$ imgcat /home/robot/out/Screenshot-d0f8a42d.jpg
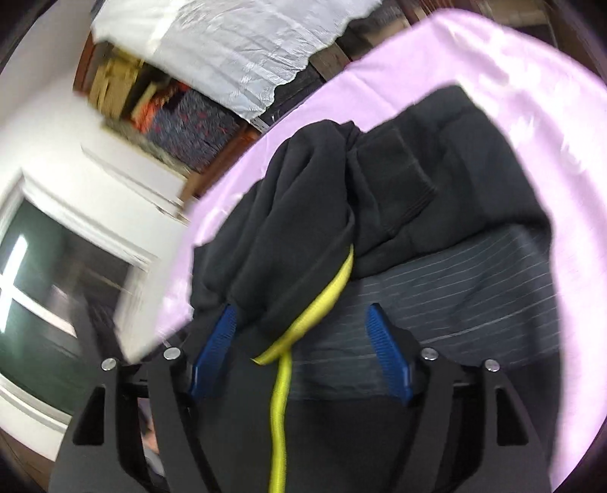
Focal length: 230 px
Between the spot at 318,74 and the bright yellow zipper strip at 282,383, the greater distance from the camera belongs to the spot at 318,74.
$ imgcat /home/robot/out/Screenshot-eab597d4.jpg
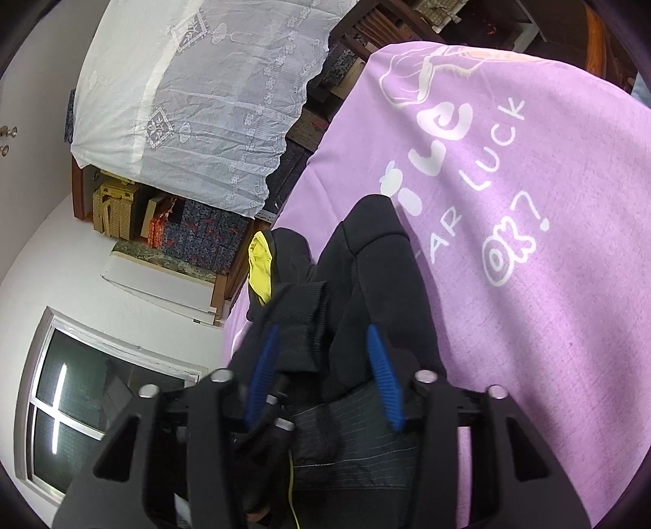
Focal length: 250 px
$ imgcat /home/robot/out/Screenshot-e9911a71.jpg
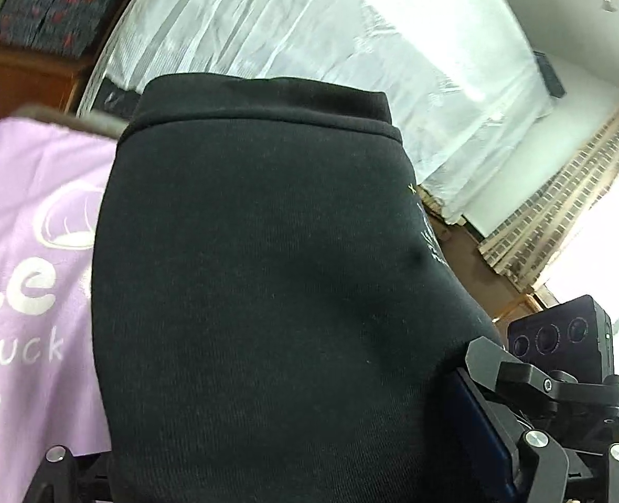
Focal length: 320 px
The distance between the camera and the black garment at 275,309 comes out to 0.09m.
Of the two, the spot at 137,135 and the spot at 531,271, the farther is the spot at 531,271.
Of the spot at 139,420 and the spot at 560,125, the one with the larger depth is the spot at 560,125.
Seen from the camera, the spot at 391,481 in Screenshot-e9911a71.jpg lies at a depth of 0.07m.
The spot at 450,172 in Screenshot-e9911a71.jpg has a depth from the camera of 1.46m.
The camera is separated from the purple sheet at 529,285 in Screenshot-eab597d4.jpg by 0.09m.
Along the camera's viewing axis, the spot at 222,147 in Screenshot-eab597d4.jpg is 0.88m out.
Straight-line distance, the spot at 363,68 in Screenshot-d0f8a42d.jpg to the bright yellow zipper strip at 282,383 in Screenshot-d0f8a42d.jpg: 0.46m.
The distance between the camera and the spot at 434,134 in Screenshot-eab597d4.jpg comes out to 0.18m.
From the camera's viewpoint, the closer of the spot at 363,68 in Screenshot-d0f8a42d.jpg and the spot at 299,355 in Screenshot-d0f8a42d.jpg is the spot at 299,355 in Screenshot-d0f8a42d.jpg.
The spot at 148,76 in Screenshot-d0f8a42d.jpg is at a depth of 0.90m.
